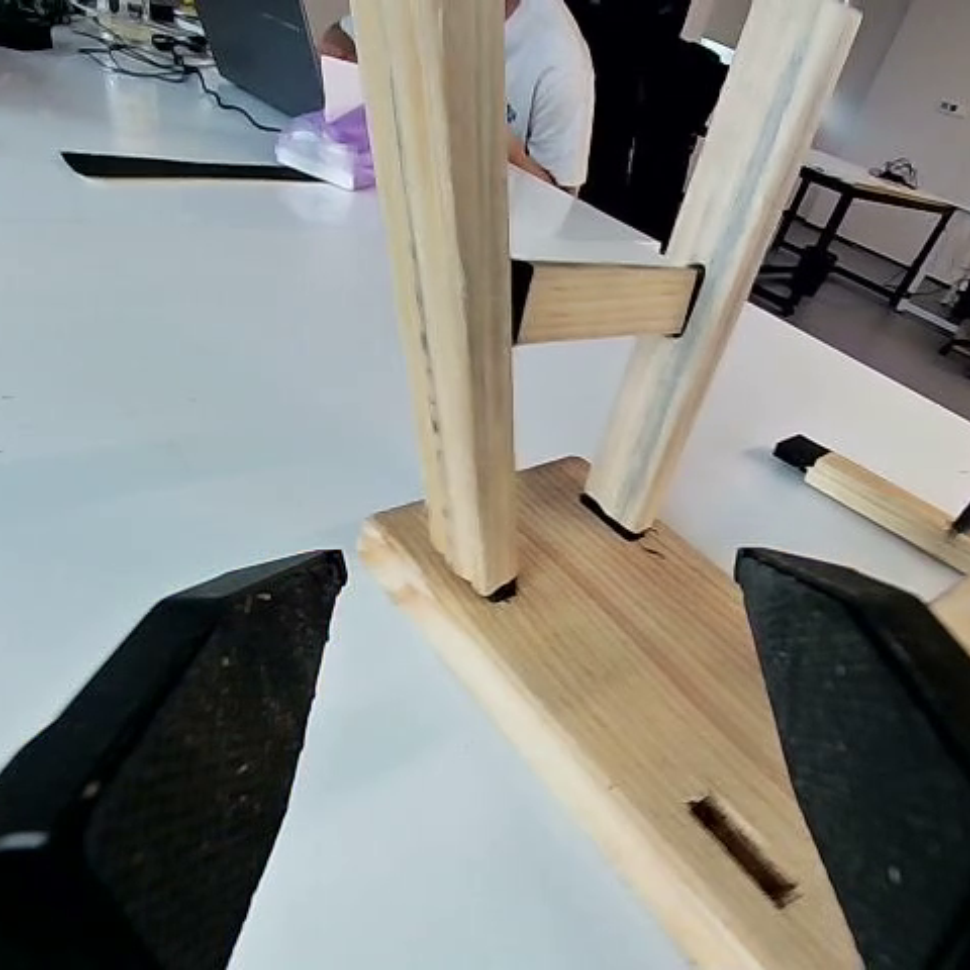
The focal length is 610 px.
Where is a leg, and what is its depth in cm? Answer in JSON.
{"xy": [797, 41], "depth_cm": 20.3}
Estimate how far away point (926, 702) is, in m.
0.057
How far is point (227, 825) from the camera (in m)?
0.065
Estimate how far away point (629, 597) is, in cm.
26.4
